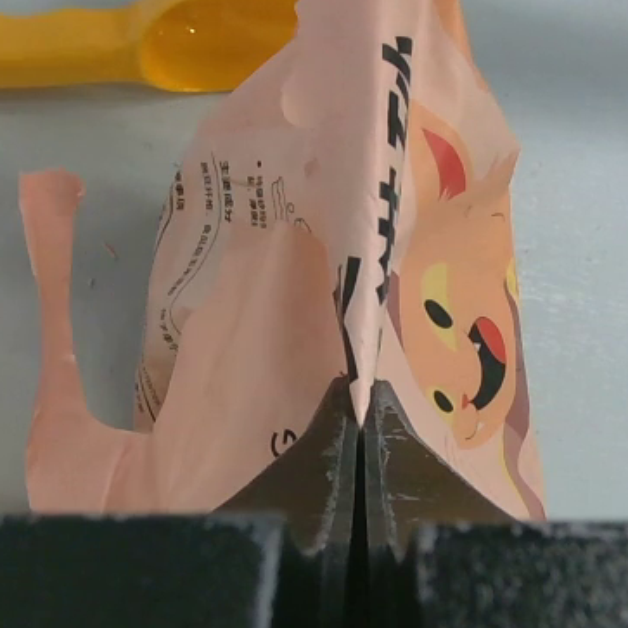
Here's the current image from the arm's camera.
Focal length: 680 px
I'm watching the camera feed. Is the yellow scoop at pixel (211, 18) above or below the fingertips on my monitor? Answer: above
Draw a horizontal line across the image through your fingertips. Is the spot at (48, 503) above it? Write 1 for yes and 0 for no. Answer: 0
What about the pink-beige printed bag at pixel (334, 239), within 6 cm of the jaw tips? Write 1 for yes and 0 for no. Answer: 1
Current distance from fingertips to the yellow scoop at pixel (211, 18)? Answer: 18.7 cm
